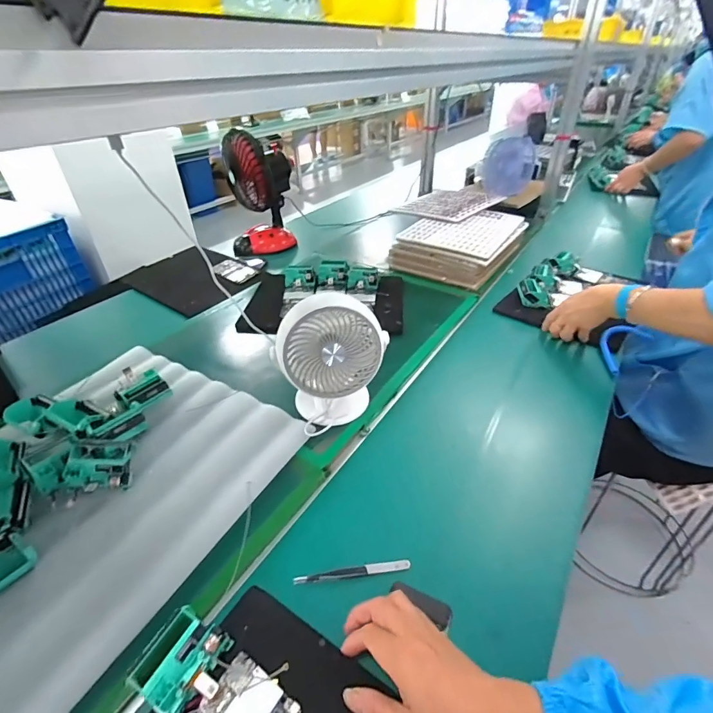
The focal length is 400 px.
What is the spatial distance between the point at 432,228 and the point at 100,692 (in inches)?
40.83

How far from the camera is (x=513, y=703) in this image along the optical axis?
1.009 ft

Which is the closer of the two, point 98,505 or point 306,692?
point 306,692

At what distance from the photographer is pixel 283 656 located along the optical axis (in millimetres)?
366

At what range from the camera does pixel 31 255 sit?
1299 millimetres

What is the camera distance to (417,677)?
31.3 centimetres

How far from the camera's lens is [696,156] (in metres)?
1.410

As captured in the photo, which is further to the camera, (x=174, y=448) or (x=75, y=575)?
(x=174, y=448)

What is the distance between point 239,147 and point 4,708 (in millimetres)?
1097

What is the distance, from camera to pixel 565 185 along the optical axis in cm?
175.8

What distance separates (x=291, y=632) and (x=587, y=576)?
112.4cm

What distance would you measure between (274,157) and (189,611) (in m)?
1.096

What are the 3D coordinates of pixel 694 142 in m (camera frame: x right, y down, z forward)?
(1.174, -0.744, 1.386)

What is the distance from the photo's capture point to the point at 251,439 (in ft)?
1.904

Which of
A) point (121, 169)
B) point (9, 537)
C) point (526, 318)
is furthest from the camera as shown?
point (121, 169)

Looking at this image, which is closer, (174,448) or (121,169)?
(174,448)

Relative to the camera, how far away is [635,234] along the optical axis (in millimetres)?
1520

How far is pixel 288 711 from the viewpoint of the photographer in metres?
0.337

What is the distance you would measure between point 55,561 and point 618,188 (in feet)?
6.900

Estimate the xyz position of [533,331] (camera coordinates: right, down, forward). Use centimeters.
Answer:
(37.0, -5.3, 83.2)

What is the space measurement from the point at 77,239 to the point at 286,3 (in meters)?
1.365

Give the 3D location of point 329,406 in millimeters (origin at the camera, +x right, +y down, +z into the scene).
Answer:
(-41, 75, 599)

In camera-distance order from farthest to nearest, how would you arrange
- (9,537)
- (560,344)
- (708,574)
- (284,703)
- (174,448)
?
(708,574)
(560,344)
(174,448)
(9,537)
(284,703)
